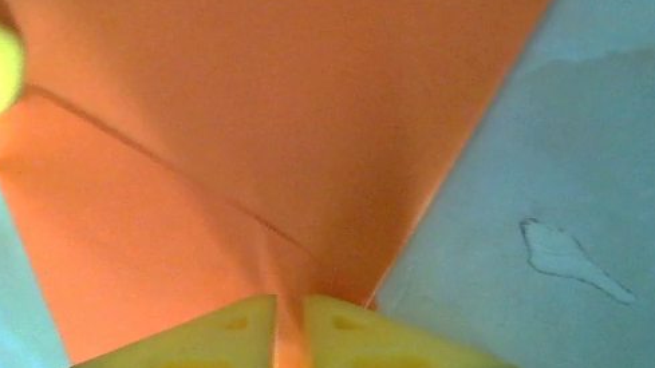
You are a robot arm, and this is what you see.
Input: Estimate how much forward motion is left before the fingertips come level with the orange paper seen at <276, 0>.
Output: 1.9 cm
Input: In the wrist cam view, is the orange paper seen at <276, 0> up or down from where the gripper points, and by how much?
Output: 5.3 cm up
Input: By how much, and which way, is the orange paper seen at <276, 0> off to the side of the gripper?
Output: 0.3 cm to the left
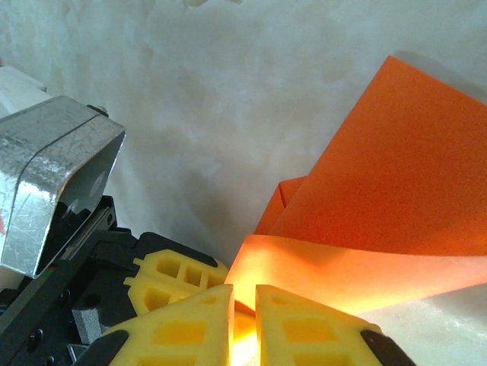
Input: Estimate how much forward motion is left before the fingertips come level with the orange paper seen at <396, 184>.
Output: 1.8 cm
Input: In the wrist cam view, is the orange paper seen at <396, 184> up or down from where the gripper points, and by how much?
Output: 3.1 cm up
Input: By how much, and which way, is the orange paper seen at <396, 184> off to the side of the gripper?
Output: 4.9 cm to the right
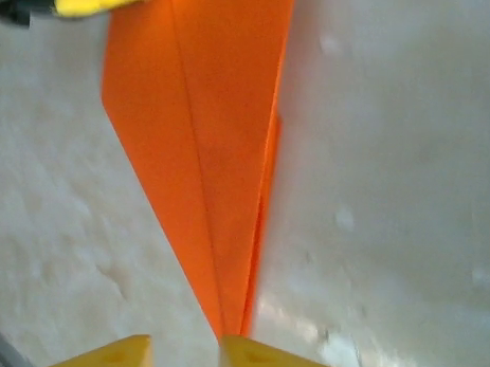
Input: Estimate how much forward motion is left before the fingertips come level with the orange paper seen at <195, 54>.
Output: 10.6 cm
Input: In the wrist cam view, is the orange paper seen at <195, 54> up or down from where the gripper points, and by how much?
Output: 5.2 cm up
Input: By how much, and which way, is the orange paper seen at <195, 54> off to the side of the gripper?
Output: 0.4 cm to the right
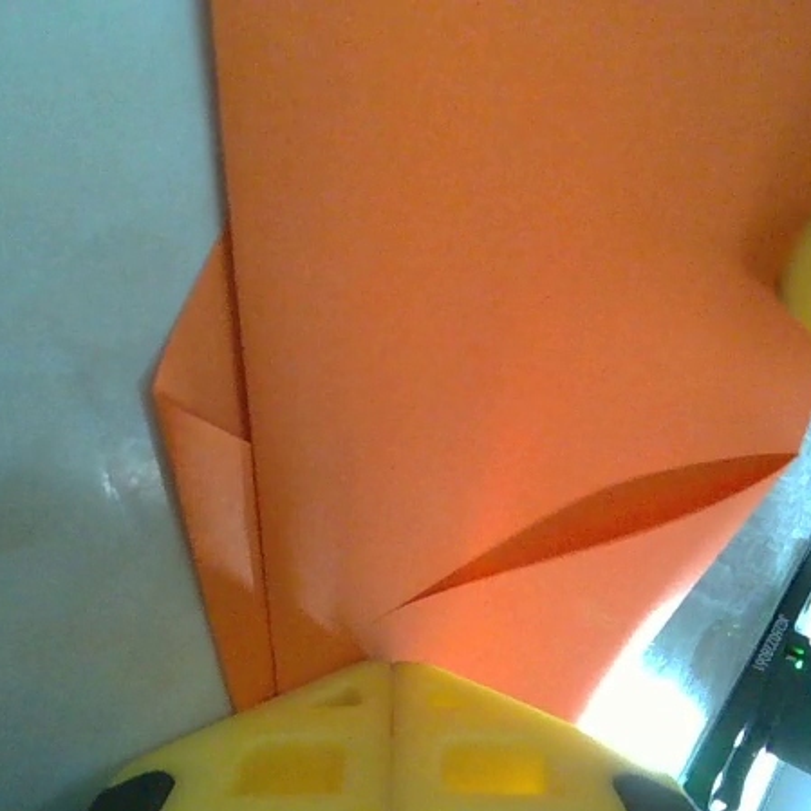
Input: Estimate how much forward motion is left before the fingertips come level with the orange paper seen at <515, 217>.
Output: 1.2 cm
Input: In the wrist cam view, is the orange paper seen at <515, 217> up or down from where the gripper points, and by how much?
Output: 6.0 cm up
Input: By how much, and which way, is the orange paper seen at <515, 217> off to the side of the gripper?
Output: 1.3 cm to the right
